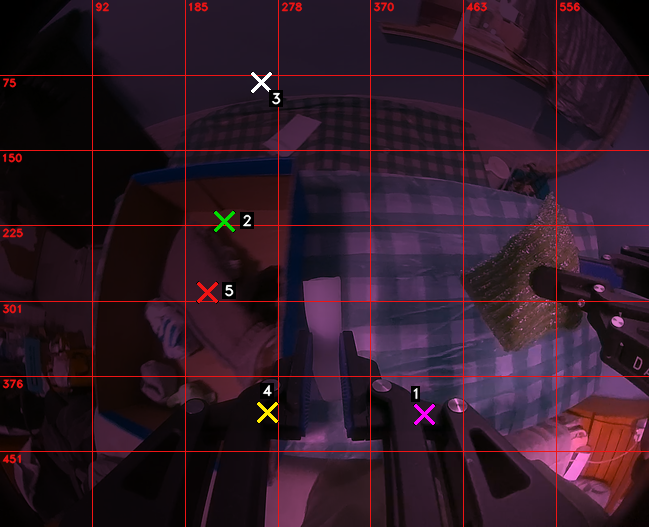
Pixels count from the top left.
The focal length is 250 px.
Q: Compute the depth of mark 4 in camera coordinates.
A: 6.8 centimeters
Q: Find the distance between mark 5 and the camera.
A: 22.9 centimeters
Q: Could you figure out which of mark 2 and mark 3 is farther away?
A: mark 3
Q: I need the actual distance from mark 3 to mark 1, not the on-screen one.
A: 97.3 centimeters
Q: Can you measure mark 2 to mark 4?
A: 31.0 centimeters
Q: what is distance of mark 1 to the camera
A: 6.4 centimeters
